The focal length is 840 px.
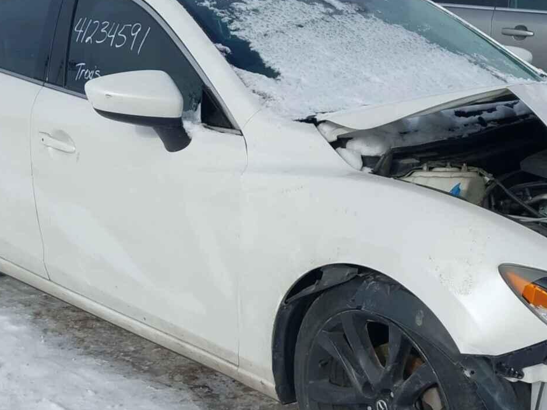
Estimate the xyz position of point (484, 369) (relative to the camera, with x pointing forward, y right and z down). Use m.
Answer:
(2.07, 0.53, 0.42)

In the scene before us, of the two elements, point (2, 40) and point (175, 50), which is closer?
point (175, 50)

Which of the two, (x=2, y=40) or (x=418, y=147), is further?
(x=2, y=40)

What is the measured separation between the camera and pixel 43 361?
3.66m

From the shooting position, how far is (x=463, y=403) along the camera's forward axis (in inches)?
83.0

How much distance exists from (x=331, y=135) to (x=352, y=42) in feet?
2.46

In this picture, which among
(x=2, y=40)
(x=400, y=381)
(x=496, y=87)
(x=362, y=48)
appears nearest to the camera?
(x=400, y=381)

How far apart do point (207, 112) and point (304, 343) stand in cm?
87

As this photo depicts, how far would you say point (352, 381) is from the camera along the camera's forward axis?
7.94 ft

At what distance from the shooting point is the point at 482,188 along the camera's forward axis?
8.77 ft

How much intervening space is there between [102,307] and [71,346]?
0.55 m

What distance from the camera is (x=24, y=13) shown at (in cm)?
384

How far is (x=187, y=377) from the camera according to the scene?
138 inches

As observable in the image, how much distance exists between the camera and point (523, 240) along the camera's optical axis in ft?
6.94

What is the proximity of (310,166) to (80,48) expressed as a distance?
4.35ft

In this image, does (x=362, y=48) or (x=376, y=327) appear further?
(x=362, y=48)

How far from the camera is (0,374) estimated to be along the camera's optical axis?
11.6 feet

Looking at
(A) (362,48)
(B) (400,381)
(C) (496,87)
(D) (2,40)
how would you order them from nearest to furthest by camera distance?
(B) (400,381) → (C) (496,87) → (A) (362,48) → (D) (2,40)

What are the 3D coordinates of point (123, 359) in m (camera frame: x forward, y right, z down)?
(3.69, -0.64, 0.66)

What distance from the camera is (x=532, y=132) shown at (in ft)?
9.73

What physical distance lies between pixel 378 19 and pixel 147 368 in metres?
1.75

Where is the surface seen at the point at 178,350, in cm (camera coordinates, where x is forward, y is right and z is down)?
(307, -34, 52)

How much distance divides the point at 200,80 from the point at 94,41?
0.69m
